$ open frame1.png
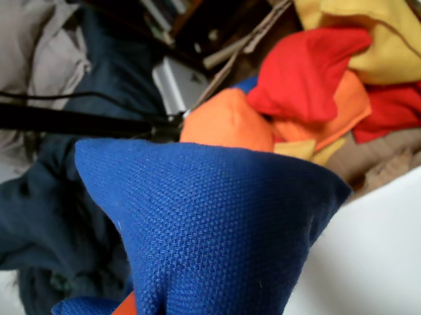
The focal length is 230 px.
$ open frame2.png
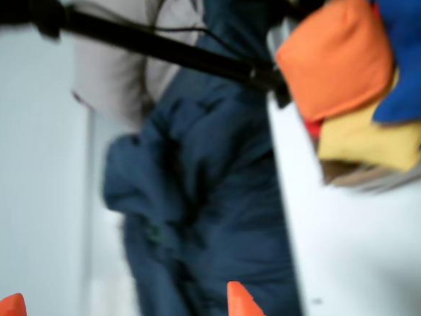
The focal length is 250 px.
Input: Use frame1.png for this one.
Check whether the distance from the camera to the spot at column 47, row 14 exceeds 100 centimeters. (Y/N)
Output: N.
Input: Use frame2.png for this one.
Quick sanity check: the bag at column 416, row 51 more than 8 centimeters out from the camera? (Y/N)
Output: Y.
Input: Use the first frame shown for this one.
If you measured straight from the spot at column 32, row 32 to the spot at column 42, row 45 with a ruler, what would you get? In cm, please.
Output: Best guess: 4.0 centimeters.
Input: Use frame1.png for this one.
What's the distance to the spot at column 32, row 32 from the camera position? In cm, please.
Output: That's 65.2 centimeters.
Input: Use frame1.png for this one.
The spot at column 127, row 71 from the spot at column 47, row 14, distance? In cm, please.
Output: The distance is about 32.9 centimeters.
